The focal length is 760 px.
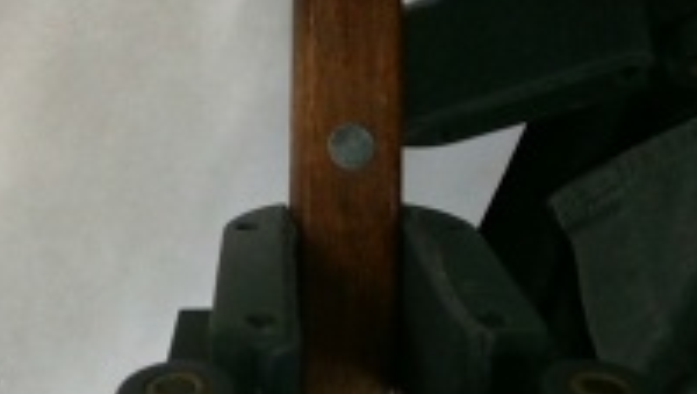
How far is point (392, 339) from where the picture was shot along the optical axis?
0.289 feet

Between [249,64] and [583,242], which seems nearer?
[249,64]

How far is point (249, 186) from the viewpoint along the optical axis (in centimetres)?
15.9

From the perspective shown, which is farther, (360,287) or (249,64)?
(249,64)

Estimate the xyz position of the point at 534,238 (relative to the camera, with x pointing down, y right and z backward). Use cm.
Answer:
(1.3, 5.6, -23.3)

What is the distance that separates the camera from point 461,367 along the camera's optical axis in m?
0.069

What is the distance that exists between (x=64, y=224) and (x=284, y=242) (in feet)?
0.269

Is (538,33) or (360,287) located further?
(538,33)

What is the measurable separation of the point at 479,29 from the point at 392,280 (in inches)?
1.79

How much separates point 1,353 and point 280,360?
0.105 m

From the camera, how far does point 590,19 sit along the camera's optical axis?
0.351ft

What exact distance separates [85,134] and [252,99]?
0.035 metres

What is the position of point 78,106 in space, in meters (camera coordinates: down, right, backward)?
(-0.018, -0.055, -0.150)

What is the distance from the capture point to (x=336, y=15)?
0.284 feet

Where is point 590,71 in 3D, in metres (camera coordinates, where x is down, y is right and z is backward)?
(-0.017, 0.032, -0.105)

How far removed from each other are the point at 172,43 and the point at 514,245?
0.125 meters

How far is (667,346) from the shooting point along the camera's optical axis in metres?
0.245

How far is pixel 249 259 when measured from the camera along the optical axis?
0.266 feet

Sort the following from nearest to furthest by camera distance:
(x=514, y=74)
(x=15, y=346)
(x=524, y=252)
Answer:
(x=514, y=74) < (x=15, y=346) < (x=524, y=252)

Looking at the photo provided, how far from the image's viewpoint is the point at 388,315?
0.088 m

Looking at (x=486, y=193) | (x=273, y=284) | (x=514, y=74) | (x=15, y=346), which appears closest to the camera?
(x=273, y=284)

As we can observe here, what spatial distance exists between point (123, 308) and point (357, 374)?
8.1 cm

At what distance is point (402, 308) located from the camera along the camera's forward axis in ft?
0.292
